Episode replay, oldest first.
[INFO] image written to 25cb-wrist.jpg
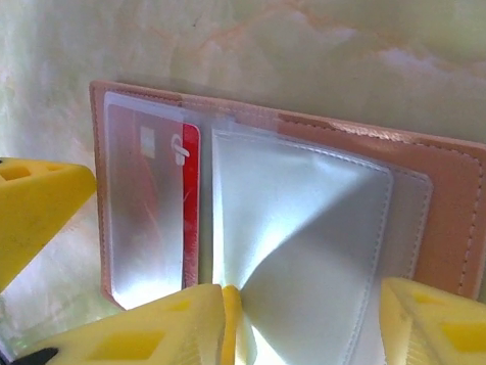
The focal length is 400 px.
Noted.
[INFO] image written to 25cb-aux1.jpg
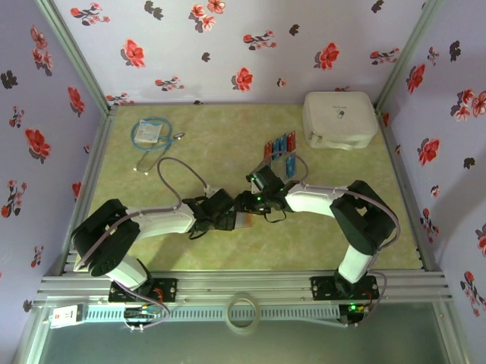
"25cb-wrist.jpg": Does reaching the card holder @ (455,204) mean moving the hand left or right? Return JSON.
{"answer": "right"}
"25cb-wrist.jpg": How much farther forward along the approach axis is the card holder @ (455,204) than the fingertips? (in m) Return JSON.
{"answer_m": 0.011}
